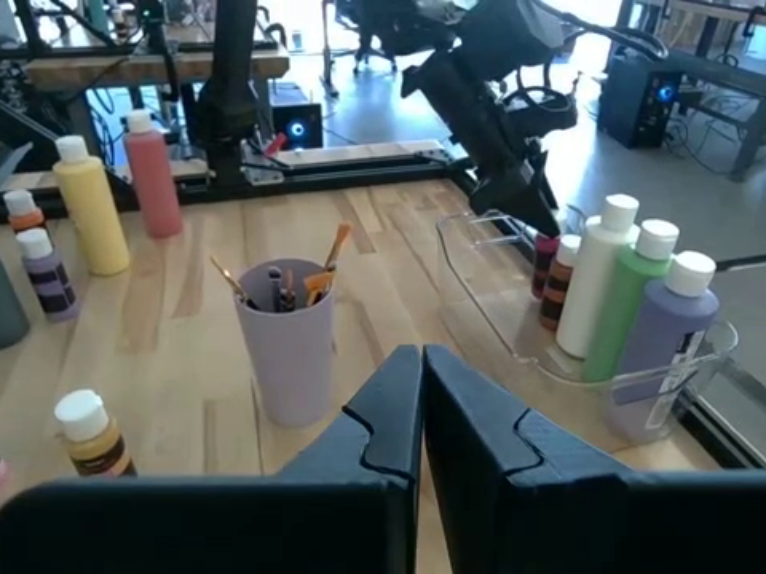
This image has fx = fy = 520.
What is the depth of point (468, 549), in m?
0.074
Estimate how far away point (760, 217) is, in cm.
251.5
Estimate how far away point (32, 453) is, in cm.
41.4
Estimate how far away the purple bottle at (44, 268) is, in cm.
54.1
